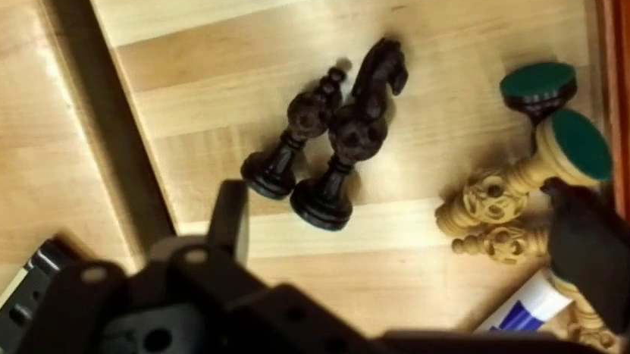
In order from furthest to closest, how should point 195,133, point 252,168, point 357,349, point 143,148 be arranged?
point 143,148
point 195,133
point 252,168
point 357,349

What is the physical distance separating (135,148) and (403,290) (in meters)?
0.175

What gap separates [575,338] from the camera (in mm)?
267

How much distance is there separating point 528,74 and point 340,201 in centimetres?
10.0

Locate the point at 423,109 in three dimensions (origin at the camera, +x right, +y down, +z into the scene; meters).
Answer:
(0.050, -0.031, 0.255)

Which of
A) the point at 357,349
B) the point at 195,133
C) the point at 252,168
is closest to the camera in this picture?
the point at 357,349

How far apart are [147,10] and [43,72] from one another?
77mm

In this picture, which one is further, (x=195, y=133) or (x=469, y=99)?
(x=195, y=133)

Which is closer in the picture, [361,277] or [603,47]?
[603,47]

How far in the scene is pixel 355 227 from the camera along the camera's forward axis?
292 millimetres

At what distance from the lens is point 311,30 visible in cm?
25.2

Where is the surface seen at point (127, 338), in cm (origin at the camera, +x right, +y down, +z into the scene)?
(-3.6, 3.1, 10.9)

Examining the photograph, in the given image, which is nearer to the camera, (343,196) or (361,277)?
(343,196)

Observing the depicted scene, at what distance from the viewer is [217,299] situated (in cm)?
10.0

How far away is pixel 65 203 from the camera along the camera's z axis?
1.103ft

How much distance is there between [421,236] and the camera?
284 millimetres

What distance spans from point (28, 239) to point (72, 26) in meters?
0.147

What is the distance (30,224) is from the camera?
35.0 centimetres

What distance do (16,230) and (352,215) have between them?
0.729ft

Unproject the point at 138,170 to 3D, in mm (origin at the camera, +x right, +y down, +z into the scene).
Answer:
(-106, -4, 332)

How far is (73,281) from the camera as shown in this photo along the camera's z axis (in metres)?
0.103

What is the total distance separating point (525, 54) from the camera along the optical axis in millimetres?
232
